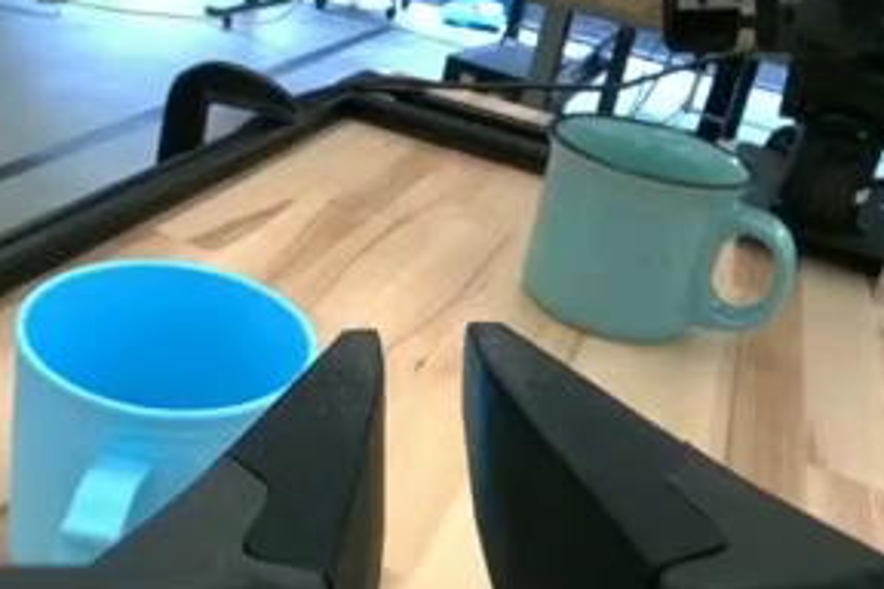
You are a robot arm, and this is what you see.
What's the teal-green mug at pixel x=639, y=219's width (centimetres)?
roughly 14.1 cm
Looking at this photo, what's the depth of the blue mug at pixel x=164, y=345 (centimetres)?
roughly 32.9 cm
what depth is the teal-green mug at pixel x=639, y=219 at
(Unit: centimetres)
roughly 50.7 cm
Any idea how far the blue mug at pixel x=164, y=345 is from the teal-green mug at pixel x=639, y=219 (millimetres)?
roughly 280 mm
